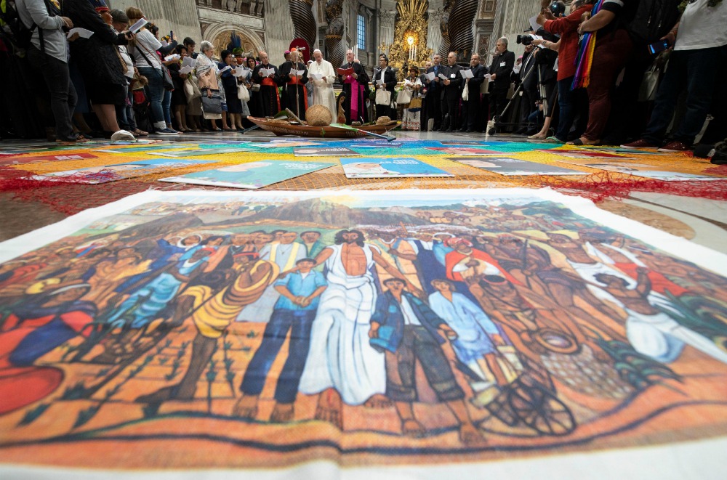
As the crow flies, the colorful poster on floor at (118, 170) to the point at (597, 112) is 4.4 m.
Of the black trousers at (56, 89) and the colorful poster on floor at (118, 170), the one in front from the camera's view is the colorful poster on floor.
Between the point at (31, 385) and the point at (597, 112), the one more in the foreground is the point at (31, 385).
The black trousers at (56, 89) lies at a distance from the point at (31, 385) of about 3.9 m.
